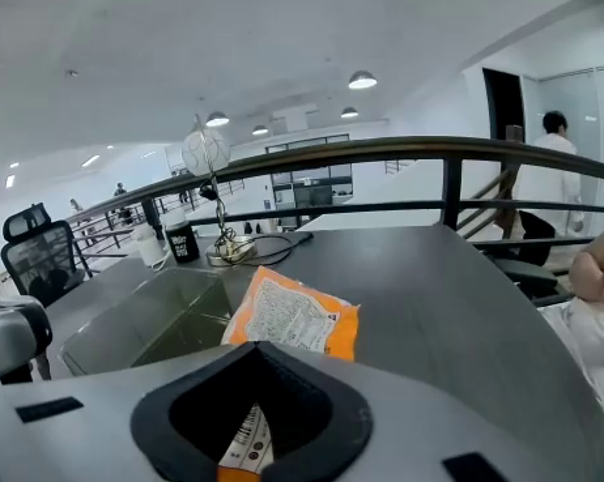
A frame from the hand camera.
Along the viewing direction, how far away is the spot at (x=353, y=284)?
(A) 178 millimetres
(B) 379 millimetres
-> (B) 379 millimetres
the depth at the spot at (x=398, y=145)?
(A) 1286 millimetres
(B) 611 millimetres
-> (B) 611 millimetres
How much farther from the camera is the spot at (x=426, y=260) than the spot at (x=430, y=329)?
(A) 313 millimetres
(B) 170 millimetres
(C) 93 millimetres
(D) 50 millimetres
-> (B) 170 millimetres
Could you estimate how much farther the spot at (x=115, y=92) is from the camera than the spot at (x=209, y=141)?
(A) 2330 millimetres
(B) 1454 millimetres
-> (B) 1454 millimetres
distance from camera to the spot at (x=294, y=250)?
(A) 52 millimetres
(B) 532 millimetres
(C) 113 millimetres
(D) 245 millimetres
-> (B) 532 millimetres
